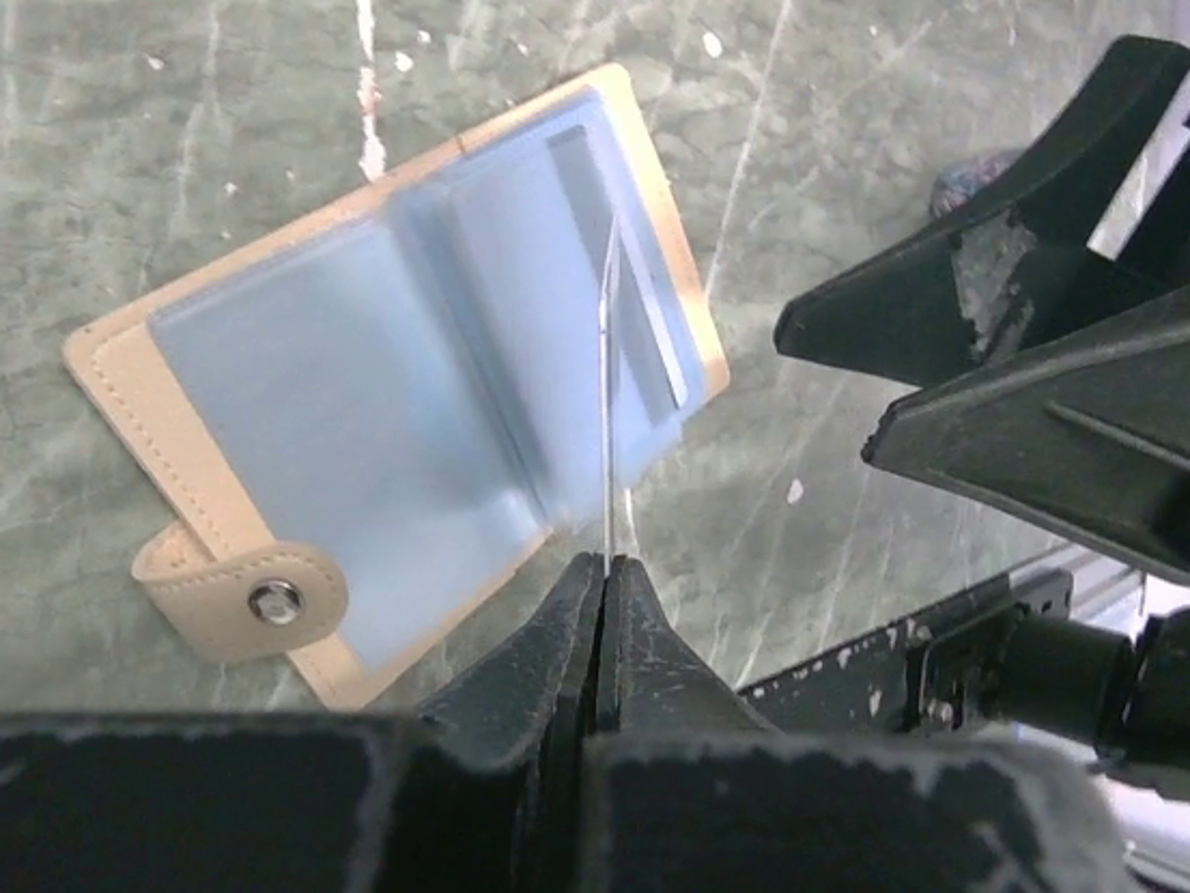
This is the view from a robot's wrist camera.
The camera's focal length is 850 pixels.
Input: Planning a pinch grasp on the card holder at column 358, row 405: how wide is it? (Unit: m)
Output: 0.104 m
